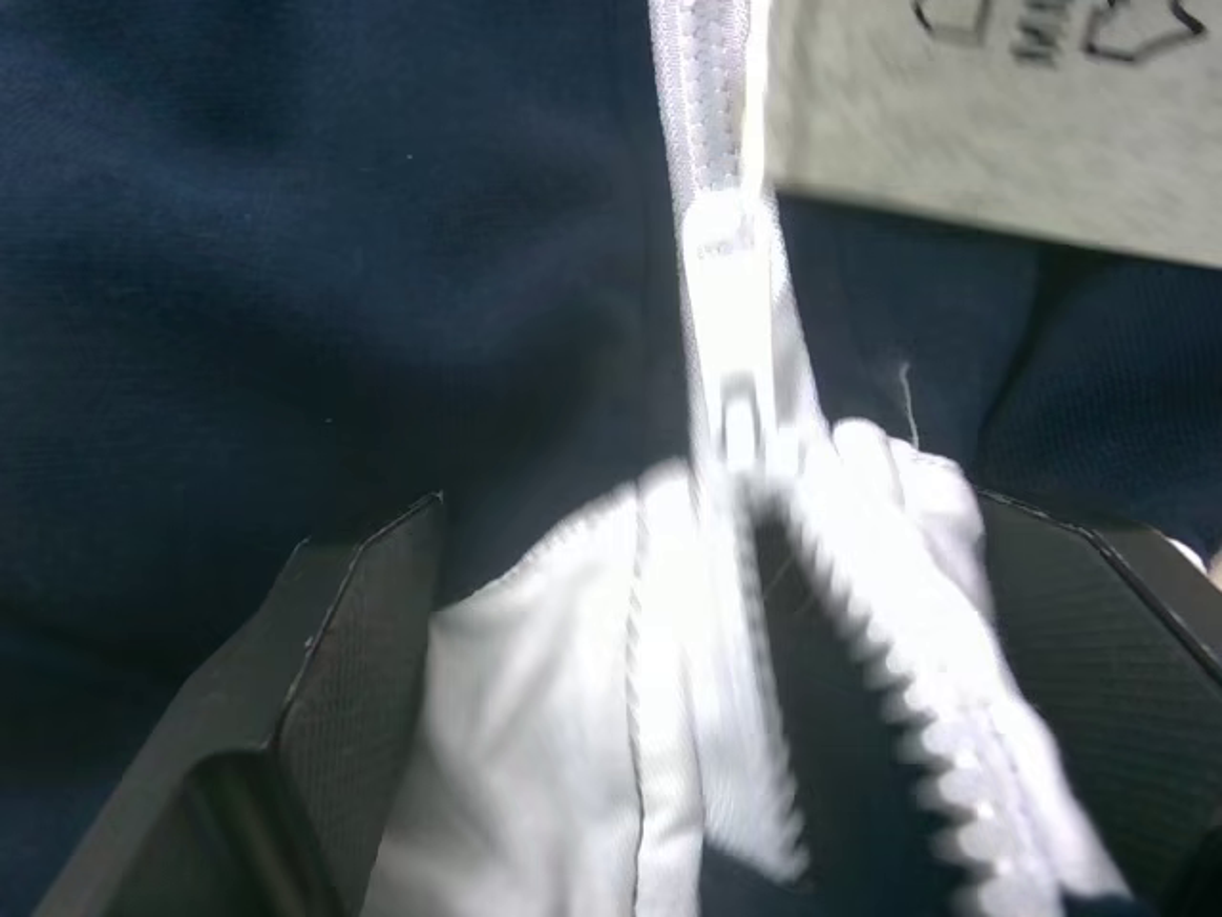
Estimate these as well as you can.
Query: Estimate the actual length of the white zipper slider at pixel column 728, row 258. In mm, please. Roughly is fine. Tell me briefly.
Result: 36 millimetres or so.
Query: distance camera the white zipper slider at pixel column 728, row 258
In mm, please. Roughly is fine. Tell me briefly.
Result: 94 millimetres, roughly.
